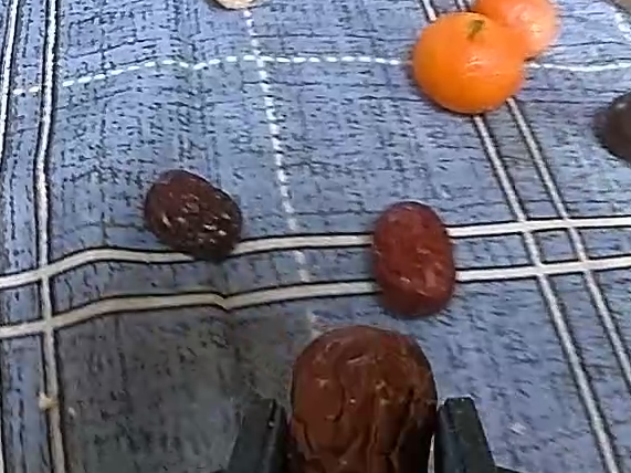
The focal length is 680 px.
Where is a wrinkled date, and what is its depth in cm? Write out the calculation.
Pixel: (361, 386)
Endpoints: (290, 446), (428, 458)
Span in the image = √((428 − 290)² + (458 − 446)²) = 139 px
Real span ≈ 2.3 cm
Depth = focal length × real span ÷ span in the image = 680 × 2.3 ÷ 139 = 11.3 cm
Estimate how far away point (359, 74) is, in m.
0.223
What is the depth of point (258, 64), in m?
0.216
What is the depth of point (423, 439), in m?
0.113
